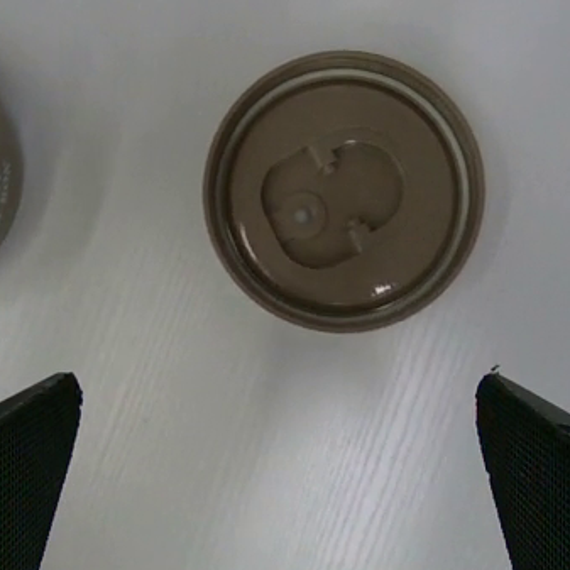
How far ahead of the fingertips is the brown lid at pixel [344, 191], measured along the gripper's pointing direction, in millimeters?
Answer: around 141 mm
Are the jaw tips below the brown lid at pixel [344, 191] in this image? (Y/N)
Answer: Y
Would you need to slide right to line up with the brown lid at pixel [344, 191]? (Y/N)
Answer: Y
